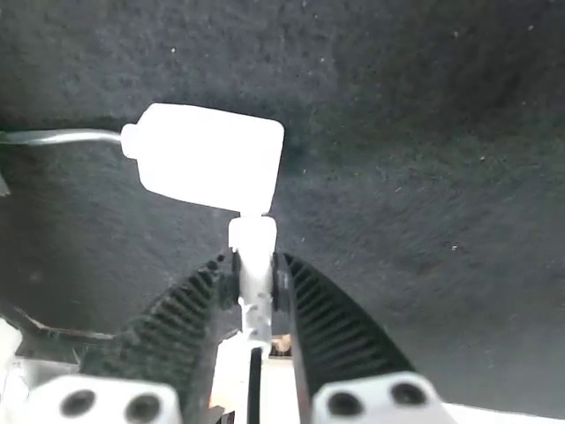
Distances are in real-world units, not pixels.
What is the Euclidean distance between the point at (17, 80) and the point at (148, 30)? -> Roughly 5.3 centimeters.
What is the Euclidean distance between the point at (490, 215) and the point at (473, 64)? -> Roughly 7.3 centimeters.
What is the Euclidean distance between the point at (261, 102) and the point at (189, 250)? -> Roughly 9.2 centimeters.
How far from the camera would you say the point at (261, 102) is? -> Roughly 14.0 centimeters.
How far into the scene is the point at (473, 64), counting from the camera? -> Roughly 12.7 centimeters.
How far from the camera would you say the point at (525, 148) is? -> Roughly 14.8 centimeters.
